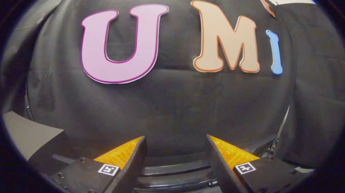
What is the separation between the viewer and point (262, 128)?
0.463m

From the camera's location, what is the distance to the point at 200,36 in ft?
1.096

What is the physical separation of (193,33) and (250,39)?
26.4cm

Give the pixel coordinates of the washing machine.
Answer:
(175, 179)

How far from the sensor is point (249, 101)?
0.415m

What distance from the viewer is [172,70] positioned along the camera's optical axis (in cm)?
34.4

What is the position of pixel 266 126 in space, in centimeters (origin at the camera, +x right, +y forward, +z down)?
(47.7, 46.6, 18.7)

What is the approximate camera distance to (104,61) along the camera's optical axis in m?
0.306

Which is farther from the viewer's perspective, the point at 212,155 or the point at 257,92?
the point at 257,92

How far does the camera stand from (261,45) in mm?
389

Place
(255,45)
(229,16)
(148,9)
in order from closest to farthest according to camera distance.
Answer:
(148,9), (229,16), (255,45)

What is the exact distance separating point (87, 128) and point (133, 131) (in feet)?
0.576

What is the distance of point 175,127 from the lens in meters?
0.380

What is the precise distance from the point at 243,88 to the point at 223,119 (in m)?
0.153

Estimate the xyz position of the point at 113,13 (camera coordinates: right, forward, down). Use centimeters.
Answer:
(-20.1, 27.2, -31.3)

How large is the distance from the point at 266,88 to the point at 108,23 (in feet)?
2.271

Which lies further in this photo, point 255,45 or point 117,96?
point 255,45

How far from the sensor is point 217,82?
0.374m
